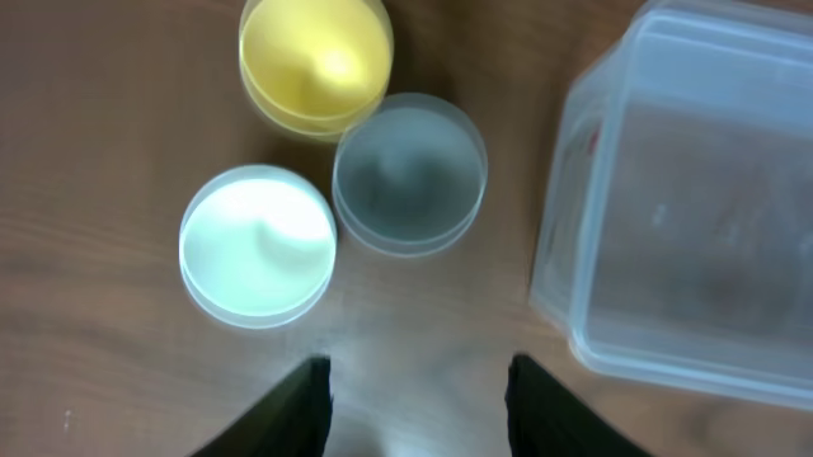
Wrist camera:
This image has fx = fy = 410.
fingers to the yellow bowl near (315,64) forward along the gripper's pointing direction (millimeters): 199
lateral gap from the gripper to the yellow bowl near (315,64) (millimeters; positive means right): -57
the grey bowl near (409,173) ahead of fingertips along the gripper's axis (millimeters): 205
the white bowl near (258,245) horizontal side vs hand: left
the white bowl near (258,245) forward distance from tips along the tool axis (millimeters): 168
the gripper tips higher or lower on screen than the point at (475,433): higher
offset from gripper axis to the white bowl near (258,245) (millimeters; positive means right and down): (-99, 57)
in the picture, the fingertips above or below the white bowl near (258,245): below
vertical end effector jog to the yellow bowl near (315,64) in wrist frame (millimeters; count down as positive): -52
